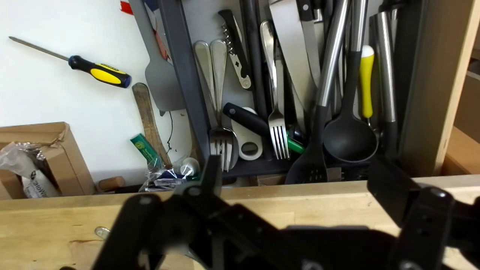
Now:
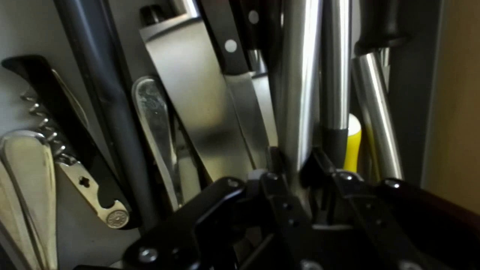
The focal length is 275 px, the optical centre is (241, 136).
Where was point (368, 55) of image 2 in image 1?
[382, 13]
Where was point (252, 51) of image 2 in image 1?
[316, 9]
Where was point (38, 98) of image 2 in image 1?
[226, 27]
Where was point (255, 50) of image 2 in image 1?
[317, 9]
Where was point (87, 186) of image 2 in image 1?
[238, 66]
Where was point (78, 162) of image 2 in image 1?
[236, 55]
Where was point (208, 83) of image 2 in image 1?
[293, 24]
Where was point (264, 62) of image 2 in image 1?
[322, 15]
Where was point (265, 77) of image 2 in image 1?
[321, 22]
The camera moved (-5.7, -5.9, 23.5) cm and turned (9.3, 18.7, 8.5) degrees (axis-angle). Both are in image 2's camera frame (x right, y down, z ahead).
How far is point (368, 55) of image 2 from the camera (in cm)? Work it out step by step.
Same point in image 1: (382, 13)
Lens distortion: small
Corrected for the turn = (382, 13) rotated by (-9.3, -18.7, -8.5) degrees = (264, 61)
Shift in x = 264 - 368 = -104 px
Pixels from centre = 264 - 241 = 23 px
Depth = (focal length * move right - pixels from centre * move ahead) / shift = (275 * (-5.7) - 23 * 23.5) / (-104) = (-1567.5 - 540.5) / (-104) = -2108 / (-104) = 20.3 cm
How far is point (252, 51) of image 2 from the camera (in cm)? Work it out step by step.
Same point in image 1: (316, 9)
Lens distortion: small
Corrected for the turn = (316, 9) rotated by (-9.3, -18.7, -8.5) degrees = (208, 60)
Shift in x = 208 - 252 = -44 px
Pixels from centre = 208 - 241 = -33 px
Depth = (focal length * move right - pixels from centre * move ahead) / shift = (275 * (-5.7) - (-33) * 23.5) / (-44) = (-1567.5 - (-775.5)) / (-44) = -792 / (-44) = 18.0 cm
